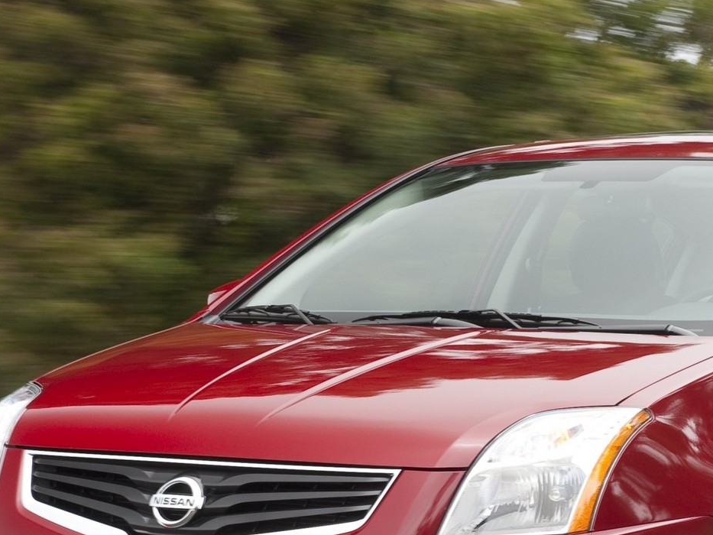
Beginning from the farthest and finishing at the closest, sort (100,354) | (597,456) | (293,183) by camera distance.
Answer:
(293,183)
(100,354)
(597,456)

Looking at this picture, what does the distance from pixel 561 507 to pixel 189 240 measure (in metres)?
9.99

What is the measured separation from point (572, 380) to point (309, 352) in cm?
77

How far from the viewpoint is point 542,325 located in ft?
18.6

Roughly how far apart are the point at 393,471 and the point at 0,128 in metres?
9.89

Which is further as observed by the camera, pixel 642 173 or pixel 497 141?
pixel 497 141

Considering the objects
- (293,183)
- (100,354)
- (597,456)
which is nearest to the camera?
(597,456)

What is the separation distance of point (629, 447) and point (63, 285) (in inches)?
373

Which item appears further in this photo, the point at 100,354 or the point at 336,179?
the point at 336,179

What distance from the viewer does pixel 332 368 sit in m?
5.31

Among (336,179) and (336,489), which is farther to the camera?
(336,179)

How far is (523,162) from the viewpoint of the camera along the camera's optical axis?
6637 mm

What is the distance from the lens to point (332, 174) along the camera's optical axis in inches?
564

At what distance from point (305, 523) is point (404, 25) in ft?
32.9

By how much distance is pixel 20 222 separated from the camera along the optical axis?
14.3 meters

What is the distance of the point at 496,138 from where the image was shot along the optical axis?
1456 centimetres

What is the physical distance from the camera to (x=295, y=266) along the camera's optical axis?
6.64m

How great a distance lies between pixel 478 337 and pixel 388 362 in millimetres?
307

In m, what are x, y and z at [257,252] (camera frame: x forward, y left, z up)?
(14.66, 0.63, 0.09)

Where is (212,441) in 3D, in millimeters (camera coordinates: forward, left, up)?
(4947, 309, -373)

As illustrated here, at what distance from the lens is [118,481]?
506 cm

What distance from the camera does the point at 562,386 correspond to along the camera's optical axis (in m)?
5.00

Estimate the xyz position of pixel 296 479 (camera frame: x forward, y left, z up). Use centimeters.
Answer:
(485, 13, -45)
